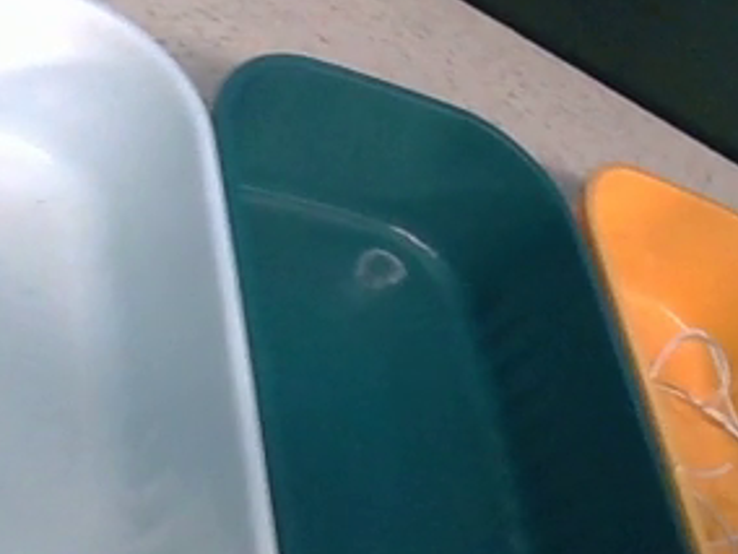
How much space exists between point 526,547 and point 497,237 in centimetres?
12.9

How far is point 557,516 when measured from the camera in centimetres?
38.2

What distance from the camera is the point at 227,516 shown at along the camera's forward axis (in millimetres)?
257

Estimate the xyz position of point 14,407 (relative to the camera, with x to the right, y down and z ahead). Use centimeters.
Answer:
(-10.8, 3.9, 29.6)

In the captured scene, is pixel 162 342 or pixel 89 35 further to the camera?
pixel 89 35

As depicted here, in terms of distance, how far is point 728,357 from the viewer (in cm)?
52.8

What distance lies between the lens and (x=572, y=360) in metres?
0.396

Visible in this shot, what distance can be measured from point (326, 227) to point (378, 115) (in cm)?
5.2

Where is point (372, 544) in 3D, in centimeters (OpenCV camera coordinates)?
(0.1, 9.3, 34.7)

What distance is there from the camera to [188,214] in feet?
1.016

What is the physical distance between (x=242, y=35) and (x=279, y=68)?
0.121 meters

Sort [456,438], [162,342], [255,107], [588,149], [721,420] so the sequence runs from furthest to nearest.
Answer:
[588,149], [721,420], [456,438], [255,107], [162,342]

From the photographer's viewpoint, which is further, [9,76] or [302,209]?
[302,209]

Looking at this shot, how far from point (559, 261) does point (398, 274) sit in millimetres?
67

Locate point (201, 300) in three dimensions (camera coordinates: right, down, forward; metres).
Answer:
(-0.049, 0.007, 0.293)

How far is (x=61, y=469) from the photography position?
0.294 metres

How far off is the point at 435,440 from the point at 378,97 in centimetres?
13.3

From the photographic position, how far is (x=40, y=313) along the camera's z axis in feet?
1.052

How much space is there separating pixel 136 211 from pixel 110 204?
0.017 metres

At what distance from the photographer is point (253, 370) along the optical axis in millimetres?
277

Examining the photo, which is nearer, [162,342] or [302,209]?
[162,342]

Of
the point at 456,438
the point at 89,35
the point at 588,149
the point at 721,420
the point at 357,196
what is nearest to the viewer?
the point at 89,35

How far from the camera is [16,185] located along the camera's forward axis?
0.342 m
